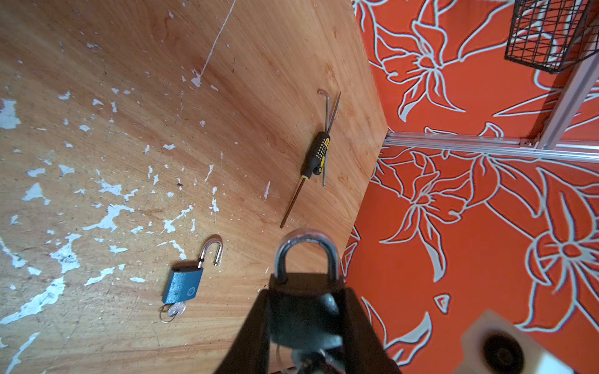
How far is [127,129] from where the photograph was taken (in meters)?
0.20

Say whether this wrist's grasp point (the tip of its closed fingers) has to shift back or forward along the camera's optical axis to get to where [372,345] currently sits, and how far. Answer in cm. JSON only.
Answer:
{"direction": "back", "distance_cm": 3.0}

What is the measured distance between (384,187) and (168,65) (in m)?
0.68

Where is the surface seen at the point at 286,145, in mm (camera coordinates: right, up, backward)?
(-31, 56, -368)

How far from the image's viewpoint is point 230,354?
61 mm

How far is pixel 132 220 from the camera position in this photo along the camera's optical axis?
0.703ft

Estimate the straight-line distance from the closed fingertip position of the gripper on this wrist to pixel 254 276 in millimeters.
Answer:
295

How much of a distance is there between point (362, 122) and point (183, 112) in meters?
0.46

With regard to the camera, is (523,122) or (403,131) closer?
(523,122)

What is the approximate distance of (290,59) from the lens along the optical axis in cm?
34.3

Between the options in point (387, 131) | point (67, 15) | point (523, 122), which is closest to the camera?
point (67, 15)

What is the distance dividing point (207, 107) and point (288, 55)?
0.530ft

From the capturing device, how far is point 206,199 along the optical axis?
27.2 cm

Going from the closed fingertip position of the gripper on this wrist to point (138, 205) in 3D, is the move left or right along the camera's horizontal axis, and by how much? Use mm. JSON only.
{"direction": "left", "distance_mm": 171}

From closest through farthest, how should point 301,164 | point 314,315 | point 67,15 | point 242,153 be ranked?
1. point 314,315
2. point 67,15
3. point 242,153
4. point 301,164

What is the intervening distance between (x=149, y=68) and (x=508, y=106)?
0.73m

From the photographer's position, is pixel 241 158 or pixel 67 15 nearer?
pixel 67 15

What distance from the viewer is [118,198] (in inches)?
8.00

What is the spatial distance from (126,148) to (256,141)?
0.15 metres

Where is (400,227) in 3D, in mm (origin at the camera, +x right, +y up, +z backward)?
(300, -137, -655)

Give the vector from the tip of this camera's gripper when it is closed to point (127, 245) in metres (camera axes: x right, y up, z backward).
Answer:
(-0.181, -0.012, -0.120)

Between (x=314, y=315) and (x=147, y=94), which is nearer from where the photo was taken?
(x=314, y=315)

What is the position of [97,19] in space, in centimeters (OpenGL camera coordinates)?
(-17.3, 12.4, -17.4)

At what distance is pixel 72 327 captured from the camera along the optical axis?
193mm

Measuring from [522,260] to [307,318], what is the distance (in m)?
0.66

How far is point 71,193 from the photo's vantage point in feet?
0.59

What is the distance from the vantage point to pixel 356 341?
0.07 m
